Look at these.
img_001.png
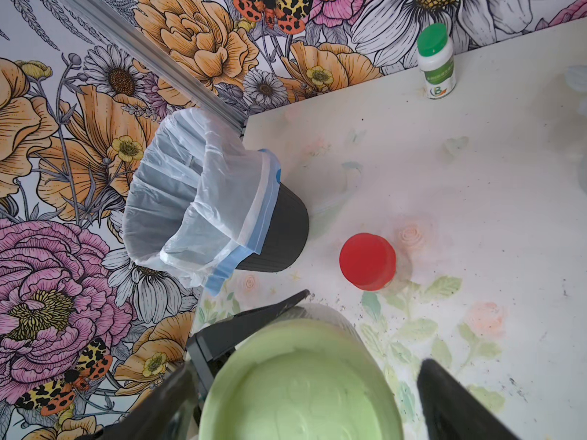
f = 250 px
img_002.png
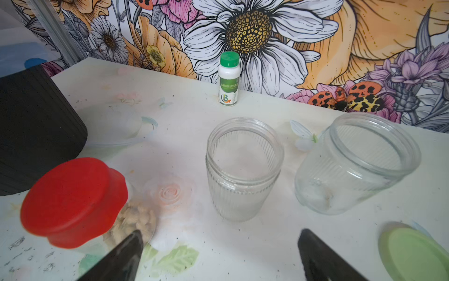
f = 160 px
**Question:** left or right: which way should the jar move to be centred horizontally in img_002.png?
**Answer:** Right

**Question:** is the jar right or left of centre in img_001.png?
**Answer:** Right

